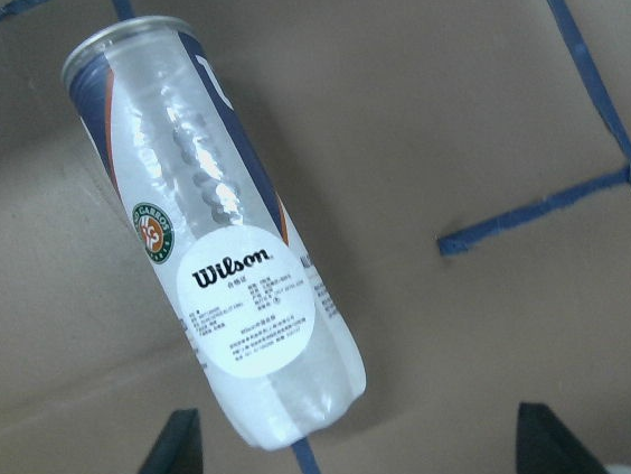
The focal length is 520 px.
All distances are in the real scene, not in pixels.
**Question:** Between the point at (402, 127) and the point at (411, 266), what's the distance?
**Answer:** Best guess: 0.082 metres.

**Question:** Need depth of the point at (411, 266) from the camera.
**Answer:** It's about 0.301 metres away.

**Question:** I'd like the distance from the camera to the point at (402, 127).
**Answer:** I'd estimate 0.303 metres.

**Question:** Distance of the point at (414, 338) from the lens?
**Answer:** I'd estimate 0.300 metres.

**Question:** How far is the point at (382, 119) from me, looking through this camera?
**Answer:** The camera is 0.304 metres from the point at (382, 119).

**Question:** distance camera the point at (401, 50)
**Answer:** Roughly 0.304 metres from the viewpoint.

